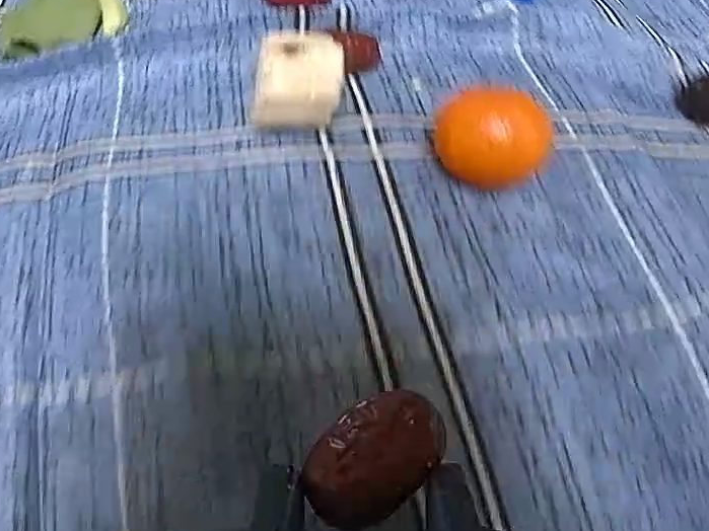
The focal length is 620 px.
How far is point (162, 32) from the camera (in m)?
0.202
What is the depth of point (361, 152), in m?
0.194
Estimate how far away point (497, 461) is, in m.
0.144
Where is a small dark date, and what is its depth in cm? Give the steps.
Location: (381, 449)
Edge pixels: (316, 515), (429, 402)
Span in pixels = √((429 − 316)² + (515 − 402)²) = 160 px
Physical span ≈ 3.1 cm
Depth = focal length × physical span / span in pixels = 620 × 3.1 / 160 = 12.0 cm
